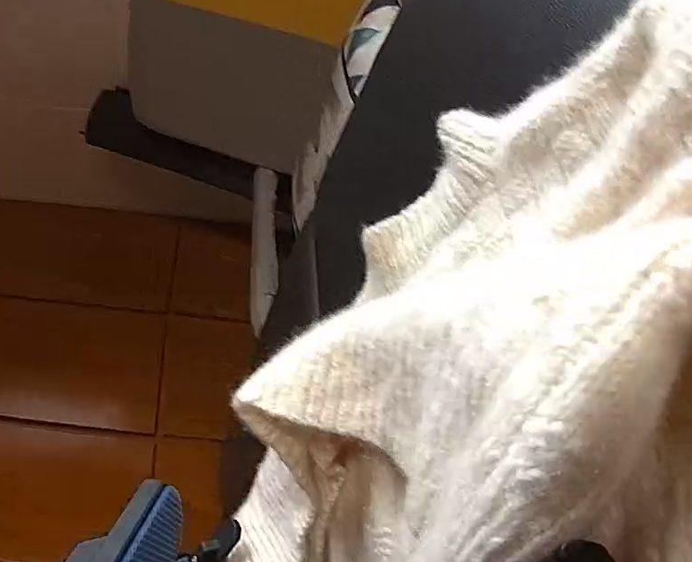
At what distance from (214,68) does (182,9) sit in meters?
0.151

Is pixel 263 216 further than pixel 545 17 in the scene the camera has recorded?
Yes

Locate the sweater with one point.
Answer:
(663,355)

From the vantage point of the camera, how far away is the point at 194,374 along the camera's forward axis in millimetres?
1502

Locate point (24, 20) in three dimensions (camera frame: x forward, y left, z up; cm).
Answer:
(111.5, 80.0, 68.3)

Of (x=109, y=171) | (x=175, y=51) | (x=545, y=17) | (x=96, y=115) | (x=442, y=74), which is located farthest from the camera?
(x=109, y=171)

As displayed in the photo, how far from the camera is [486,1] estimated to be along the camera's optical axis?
0.925 feet

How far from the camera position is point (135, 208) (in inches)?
68.89

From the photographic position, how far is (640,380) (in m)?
0.081

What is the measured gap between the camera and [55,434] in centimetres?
126.6

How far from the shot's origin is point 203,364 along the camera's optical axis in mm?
1530

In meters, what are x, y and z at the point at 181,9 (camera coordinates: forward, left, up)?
(0.960, 0.316, 0.540)

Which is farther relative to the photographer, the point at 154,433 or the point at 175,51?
the point at 154,433

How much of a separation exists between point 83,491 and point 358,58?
46.25 inches

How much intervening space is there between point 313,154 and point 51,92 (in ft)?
2.832

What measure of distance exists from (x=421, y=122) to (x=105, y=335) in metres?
1.366

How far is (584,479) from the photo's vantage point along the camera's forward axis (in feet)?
0.268

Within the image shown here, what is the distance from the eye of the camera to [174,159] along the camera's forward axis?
135.1cm
